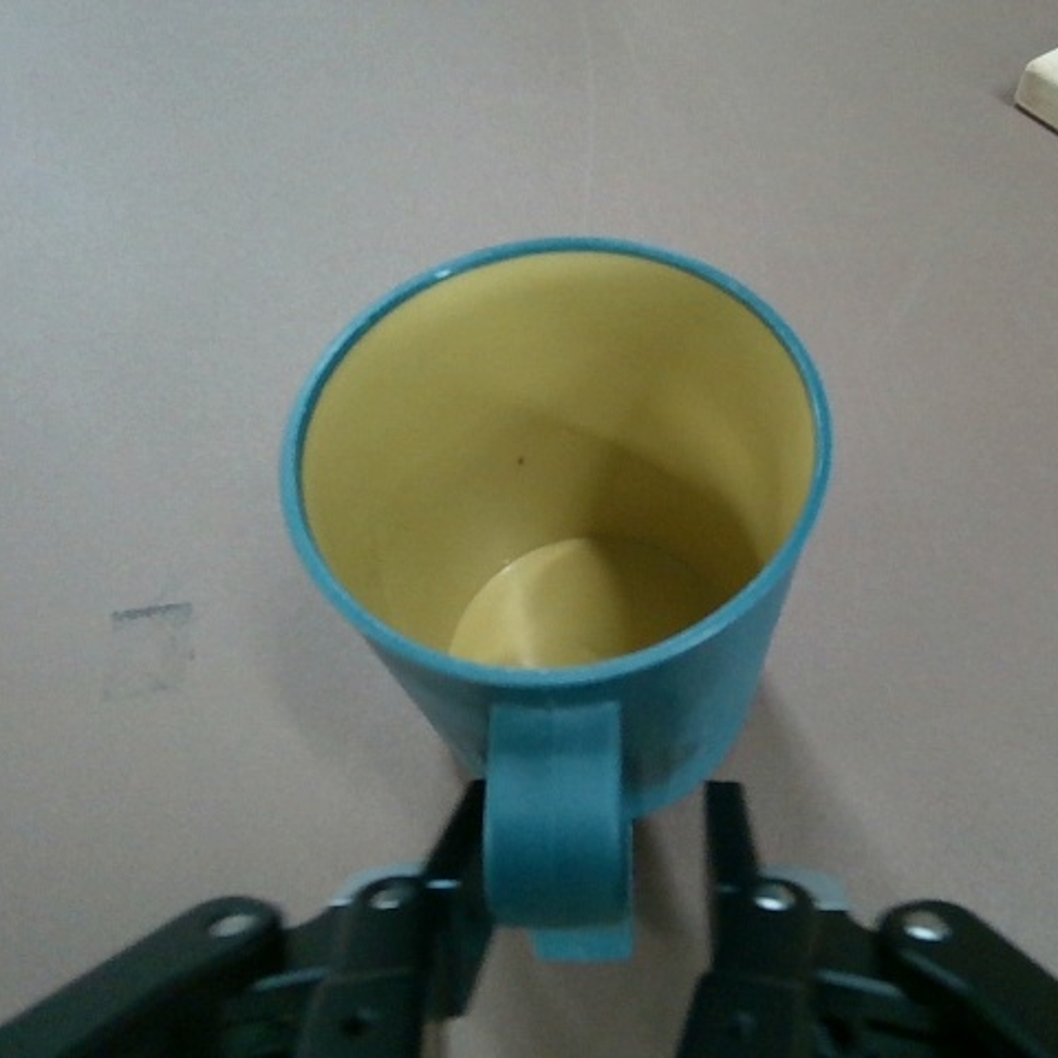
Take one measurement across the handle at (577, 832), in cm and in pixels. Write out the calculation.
Real size: about 1.8 cm
Endpoints: (483, 832), (631, 832)
Size in the image = 631 - 483 = 148 px
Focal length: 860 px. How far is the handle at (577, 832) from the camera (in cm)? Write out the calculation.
Depth = focal length * real size / size in the image = 860 * 1.8 / 148 = 10.5 cm
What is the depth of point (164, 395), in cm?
25.5
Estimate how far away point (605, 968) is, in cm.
17.6
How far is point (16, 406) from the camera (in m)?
0.251
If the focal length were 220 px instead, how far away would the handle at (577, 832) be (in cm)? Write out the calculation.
Depth = focal length * real size / size in the image = 220 * 1.8 / 148 = 2.7 cm
